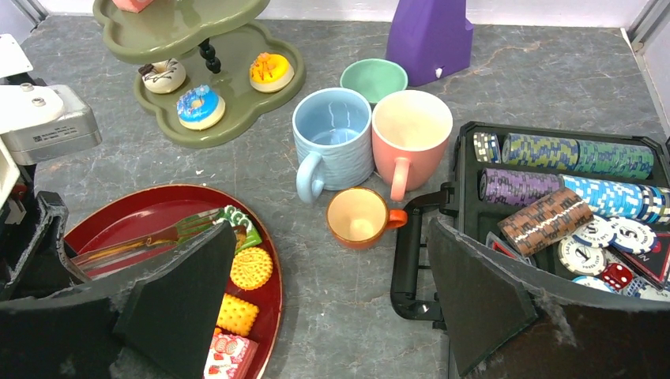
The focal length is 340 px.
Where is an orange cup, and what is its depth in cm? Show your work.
Position in the image: (359, 216)
Edges: (333, 233), (383, 200)
Size in pixels = sqrt((383 - 333)**2 + (233 - 200)**2) = 60 px
True size ~ 6.3 cm
Depth = focal length * true size / size in pixels = 340 * 6.3 / 60 = 35.7 cm
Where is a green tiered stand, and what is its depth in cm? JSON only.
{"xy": [203, 31], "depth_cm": 39.6}
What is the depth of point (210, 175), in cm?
46.7
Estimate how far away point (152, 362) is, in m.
0.082
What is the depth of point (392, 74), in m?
0.466
